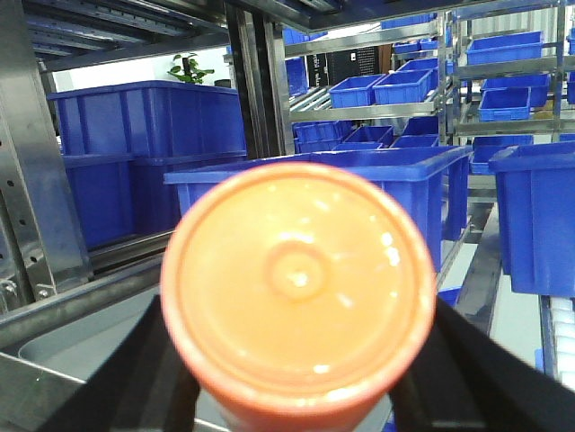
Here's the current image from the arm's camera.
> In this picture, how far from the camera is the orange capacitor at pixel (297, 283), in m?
about 0.085 m
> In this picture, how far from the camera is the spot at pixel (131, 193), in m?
about 0.898 m
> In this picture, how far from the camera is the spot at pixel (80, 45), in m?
about 1.179 m
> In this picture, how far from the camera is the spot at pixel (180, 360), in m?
about 0.092 m
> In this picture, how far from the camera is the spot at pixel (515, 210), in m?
about 0.545 m
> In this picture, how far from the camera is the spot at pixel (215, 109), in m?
about 0.993 m
